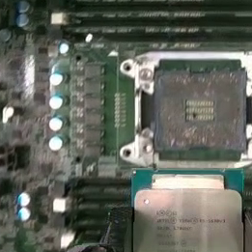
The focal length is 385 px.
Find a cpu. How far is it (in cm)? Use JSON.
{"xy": [186, 234], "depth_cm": 14.9}
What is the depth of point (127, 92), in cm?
25.0
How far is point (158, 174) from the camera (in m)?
0.155
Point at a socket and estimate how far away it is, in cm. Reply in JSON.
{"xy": [198, 109], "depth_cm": 24.7}
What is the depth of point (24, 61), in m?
0.252
